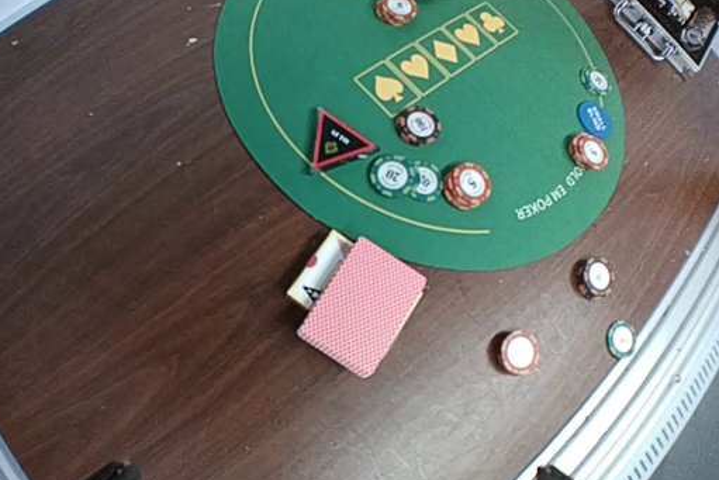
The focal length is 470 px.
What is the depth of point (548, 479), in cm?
8.5
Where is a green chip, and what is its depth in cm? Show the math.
Pixel: (391, 172)
Edges: (369, 176), (415, 176)
Apparent span = 415 - 369 = 46 px
Actual span ≈ 4.2 cm
Distance from the camera = focal length · actual span / apparent span = 470 · 4.2 / 46 = 42.9 cm
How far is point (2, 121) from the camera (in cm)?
39.3
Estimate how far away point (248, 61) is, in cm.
43.8
